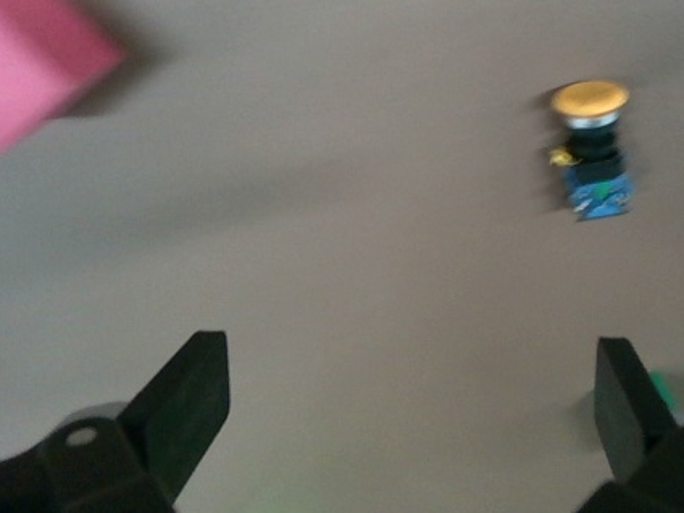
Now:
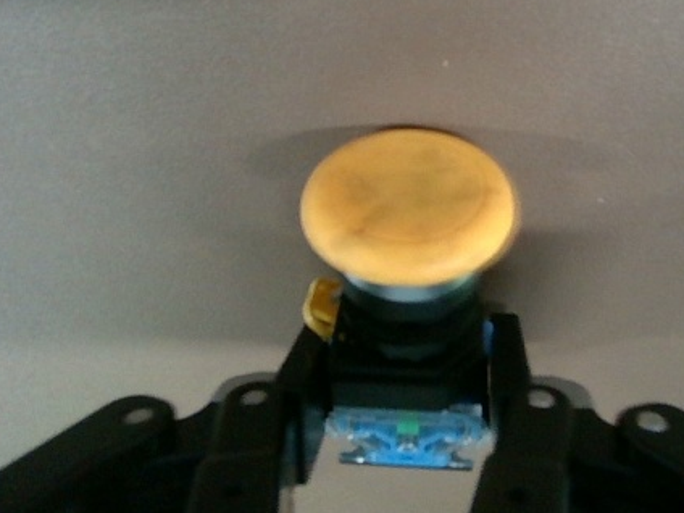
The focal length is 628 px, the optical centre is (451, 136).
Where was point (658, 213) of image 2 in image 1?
[657, 101]
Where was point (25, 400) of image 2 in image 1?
[405, 251]
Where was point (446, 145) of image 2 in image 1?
[583, 84]
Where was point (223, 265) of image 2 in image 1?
[500, 156]
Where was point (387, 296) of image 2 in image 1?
[576, 132]
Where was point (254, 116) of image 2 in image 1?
[515, 89]
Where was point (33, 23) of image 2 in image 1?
[445, 68]
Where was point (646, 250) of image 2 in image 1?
[656, 118]
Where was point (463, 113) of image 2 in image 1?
[585, 75]
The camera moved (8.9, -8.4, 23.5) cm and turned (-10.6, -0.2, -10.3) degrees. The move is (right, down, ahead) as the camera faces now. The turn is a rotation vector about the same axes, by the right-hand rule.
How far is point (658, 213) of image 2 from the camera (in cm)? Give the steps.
Same point in image 1: (657, 101)
Lens distortion: small
Corrected for the turn = (657, 101) rotated by (10.6, 0.2, 10.3) degrees = (678, 22)
Shift in y = 22 − 213 = -191 px
Pixels from centre = 22 − 136 = -114 px
Depth = (focal length × move down − pixels from centre × move ahead) ÷ shift = (628 × (-8.4) − (-114) × 23.5) ÷ (-191) = (-5275.2 − (-2679)) ÷ (-191) = -2596.2 ÷ (-191) = 13.6 cm
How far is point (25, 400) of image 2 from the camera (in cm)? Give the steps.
Same point in image 1: (405, 251)
Lens distortion: small
Corrected for the turn = (405, 251) rotated by (10.6, 0.2, 10.3) degrees = (399, 124)
Shift in x = 399 − 25 = 374 px
Pixels from centre = 399 − 451 = -52 px
Depth = (focal length × move right − pixels from centre × move ahead) ÷ shift = (628 × 8.9 − (-52) × 23.5) ÷ 374 = (5589.2 − (-1222)) ÷ 374 = 6811.2 ÷ 374 = 18.2 cm
